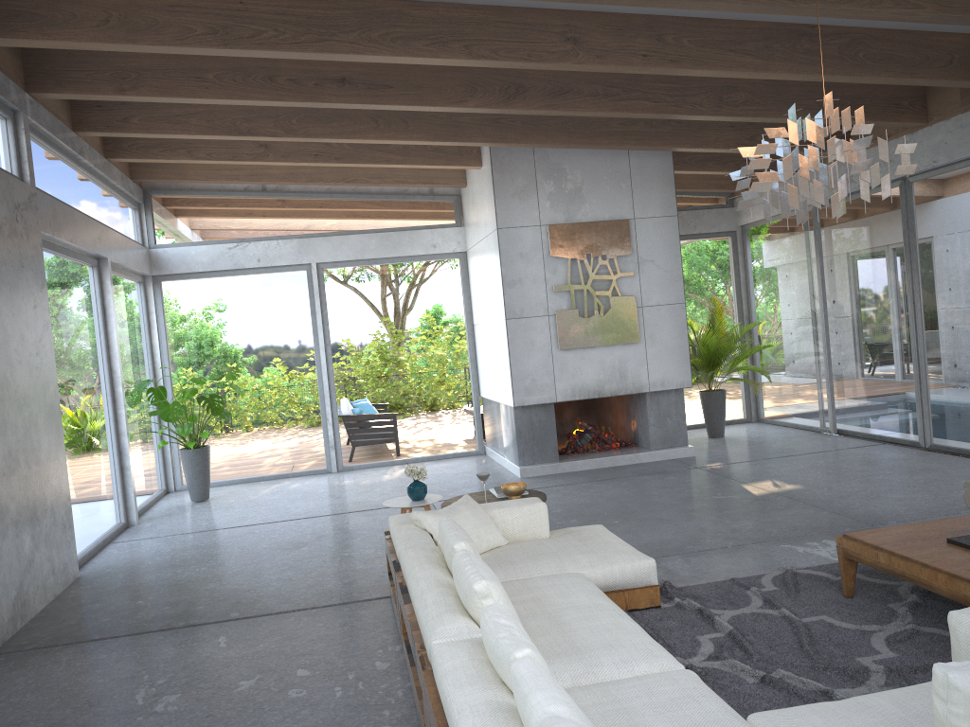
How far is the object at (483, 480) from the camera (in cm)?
555.3
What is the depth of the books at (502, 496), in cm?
594.2
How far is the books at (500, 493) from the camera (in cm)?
594.1
